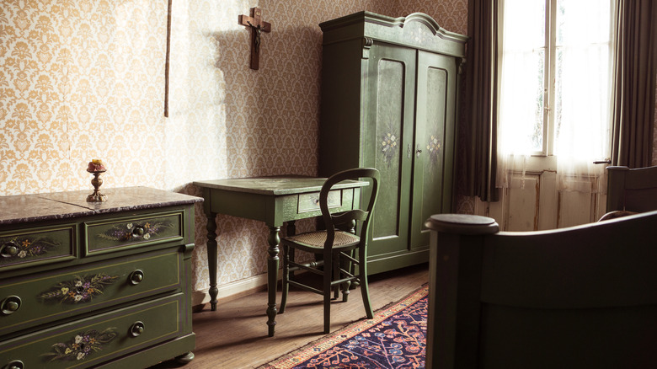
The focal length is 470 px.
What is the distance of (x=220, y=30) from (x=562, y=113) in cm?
265

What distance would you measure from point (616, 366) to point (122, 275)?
1795mm

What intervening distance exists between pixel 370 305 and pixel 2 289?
1.85 meters

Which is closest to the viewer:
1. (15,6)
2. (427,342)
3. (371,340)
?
(427,342)

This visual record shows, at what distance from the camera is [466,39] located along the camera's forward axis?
13.0 feet

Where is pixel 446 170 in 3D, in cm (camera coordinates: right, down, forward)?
(100, -12, 398)

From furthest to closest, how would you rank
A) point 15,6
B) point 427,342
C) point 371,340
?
point 371,340 → point 15,6 → point 427,342

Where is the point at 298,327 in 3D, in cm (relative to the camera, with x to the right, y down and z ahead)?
(-17, 83, 272)

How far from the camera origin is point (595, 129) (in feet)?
11.5

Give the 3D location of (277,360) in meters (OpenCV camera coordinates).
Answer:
(-0.25, 0.86, 2.29)

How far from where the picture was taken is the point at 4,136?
212 cm

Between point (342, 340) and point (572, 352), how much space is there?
182 cm

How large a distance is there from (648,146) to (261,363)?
300 cm

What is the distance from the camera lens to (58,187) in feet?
7.61

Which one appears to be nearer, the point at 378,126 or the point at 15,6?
the point at 15,6

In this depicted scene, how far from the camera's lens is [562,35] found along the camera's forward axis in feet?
12.1

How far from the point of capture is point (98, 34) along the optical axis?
2.41 metres

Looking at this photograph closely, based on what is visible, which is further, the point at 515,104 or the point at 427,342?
the point at 515,104

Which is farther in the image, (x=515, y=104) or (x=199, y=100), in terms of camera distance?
(x=515, y=104)

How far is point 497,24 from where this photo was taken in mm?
3893

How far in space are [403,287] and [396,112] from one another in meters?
1.31

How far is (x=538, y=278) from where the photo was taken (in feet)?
2.67

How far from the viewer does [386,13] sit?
4.43m
